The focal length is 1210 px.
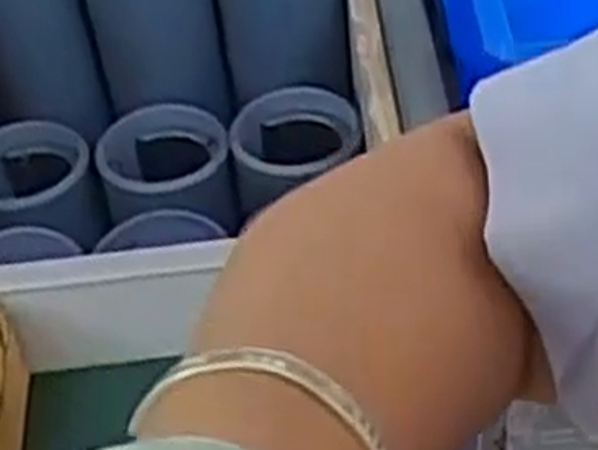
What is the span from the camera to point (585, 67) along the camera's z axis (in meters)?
0.309

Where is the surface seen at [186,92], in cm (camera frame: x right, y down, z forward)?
(-7.2, -8.4, 78.5)

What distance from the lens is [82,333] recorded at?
61.7 cm

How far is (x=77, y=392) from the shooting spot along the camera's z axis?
25.07 inches

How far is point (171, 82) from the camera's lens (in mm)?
781

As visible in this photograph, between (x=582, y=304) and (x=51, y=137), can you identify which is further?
(x=51, y=137)

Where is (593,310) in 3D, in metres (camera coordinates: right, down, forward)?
(0.069, 0.020, 0.281)

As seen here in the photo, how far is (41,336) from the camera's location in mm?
616

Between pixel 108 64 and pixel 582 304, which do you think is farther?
pixel 108 64

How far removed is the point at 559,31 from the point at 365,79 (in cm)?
37.6

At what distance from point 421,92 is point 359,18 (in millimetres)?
65

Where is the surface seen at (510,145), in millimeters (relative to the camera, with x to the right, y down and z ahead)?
(52, -19, 299)

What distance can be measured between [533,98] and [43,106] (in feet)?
1.758

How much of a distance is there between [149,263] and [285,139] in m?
0.184

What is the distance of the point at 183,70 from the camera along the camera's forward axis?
2.531 ft

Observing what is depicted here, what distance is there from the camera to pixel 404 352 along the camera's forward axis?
28.9 centimetres

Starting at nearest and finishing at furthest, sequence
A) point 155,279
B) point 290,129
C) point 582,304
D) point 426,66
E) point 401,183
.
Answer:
point 582,304 < point 401,183 < point 155,279 < point 426,66 < point 290,129

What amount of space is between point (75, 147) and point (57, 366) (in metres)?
0.170

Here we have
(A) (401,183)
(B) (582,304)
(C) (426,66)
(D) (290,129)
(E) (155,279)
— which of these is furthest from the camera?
(D) (290,129)

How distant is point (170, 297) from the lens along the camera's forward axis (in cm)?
60.6

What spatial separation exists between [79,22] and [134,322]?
0.755 ft

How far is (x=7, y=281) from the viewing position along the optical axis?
60.0cm

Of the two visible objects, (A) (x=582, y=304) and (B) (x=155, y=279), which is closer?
(A) (x=582, y=304)
